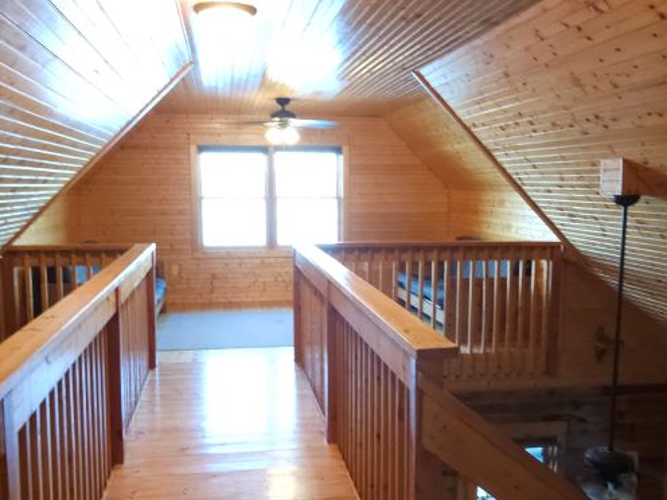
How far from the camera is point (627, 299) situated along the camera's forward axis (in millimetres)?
5182

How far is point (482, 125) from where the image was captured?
4.68 metres

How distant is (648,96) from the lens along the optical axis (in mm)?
3041

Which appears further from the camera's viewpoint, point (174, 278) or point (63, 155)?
point (174, 278)

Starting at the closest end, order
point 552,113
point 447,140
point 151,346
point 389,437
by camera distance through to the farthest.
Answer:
point 389,437 → point 552,113 → point 151,346 → point 447,140

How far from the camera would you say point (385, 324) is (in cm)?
206

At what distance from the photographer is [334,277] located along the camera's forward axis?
2.87 metres

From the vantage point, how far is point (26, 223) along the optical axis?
490 cm

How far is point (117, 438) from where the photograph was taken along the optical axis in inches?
120

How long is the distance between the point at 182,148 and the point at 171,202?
0.63 metres

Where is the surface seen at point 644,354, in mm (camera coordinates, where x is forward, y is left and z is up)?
(5452, -2581, -871)

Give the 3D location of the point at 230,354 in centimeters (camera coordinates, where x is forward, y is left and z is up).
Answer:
(518, 82, -83)

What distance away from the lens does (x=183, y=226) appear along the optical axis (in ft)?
24.8

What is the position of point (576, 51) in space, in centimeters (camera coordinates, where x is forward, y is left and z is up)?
(315, -115, 94)

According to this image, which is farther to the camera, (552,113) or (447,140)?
(447,140)

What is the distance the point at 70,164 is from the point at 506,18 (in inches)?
120

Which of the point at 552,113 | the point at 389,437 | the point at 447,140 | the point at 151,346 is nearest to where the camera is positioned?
the point at 389,437

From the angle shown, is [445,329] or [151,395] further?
[445,329]

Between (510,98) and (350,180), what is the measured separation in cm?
395

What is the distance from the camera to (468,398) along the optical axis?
5302mm

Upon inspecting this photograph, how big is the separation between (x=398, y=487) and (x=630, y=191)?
7.76ft

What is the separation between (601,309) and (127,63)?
13.3 ft

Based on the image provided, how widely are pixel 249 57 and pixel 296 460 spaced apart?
2.65m
